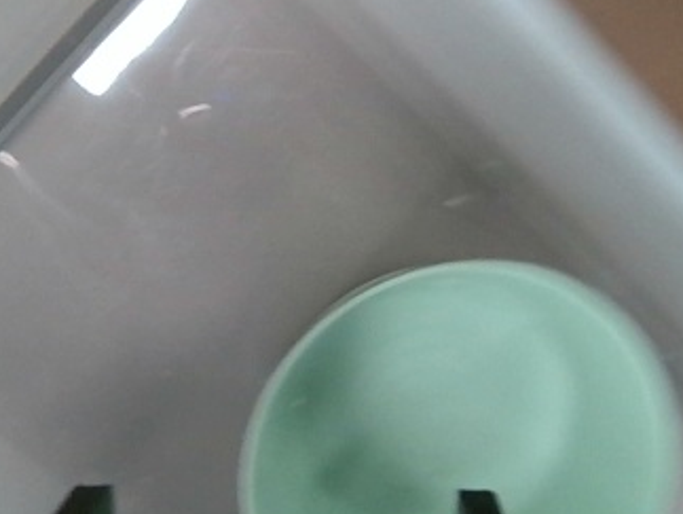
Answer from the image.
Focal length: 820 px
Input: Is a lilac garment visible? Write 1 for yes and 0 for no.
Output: 0
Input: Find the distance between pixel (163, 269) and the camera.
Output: 25.4 centimeters
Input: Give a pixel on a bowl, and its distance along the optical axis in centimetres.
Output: (457, 460), 28.0 centimeters
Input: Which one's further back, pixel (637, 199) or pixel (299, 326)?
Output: pixel (299, 326)
